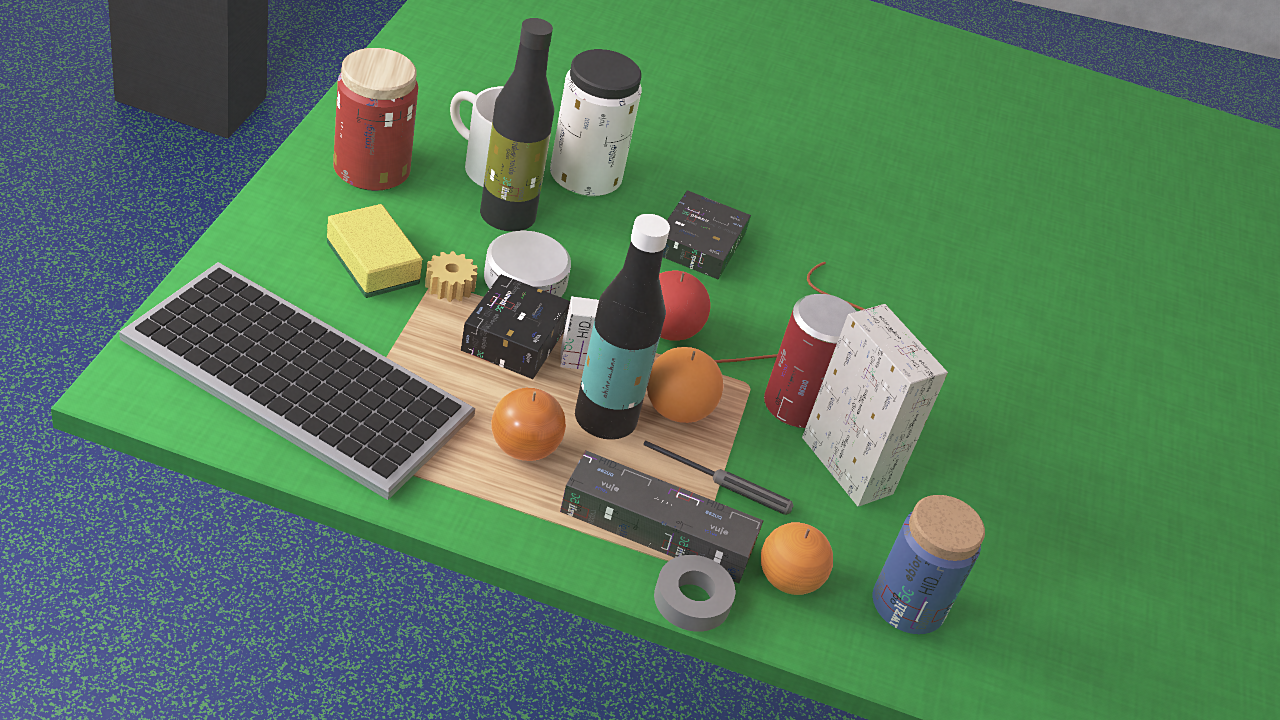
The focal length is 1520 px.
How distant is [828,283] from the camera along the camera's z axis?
162.7 centimetres

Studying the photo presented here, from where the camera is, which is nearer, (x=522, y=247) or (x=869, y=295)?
(x=522, y=247)

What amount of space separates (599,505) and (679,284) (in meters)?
0.276

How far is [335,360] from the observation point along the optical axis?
1.385 metres

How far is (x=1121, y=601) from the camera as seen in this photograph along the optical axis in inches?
54.03

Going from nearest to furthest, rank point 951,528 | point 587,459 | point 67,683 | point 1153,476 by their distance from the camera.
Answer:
point 951,528
point 587,459
point 1153,476
point 67,683

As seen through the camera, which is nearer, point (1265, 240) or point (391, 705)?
point (1265, 240)

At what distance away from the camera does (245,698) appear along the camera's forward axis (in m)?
2.041

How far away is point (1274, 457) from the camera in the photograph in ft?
5.101

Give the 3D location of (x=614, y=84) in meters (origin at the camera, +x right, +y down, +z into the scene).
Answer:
(-0.026, -0.285, 1.568)

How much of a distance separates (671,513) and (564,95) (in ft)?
1.707

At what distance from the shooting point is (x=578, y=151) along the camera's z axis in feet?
5.301

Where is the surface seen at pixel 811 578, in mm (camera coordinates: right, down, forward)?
(144, 184, 1274)

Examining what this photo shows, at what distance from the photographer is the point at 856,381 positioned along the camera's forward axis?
1353 mm

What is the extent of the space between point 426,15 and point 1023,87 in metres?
0.783

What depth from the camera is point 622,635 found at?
7.312 ft

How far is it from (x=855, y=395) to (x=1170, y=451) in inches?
15.31
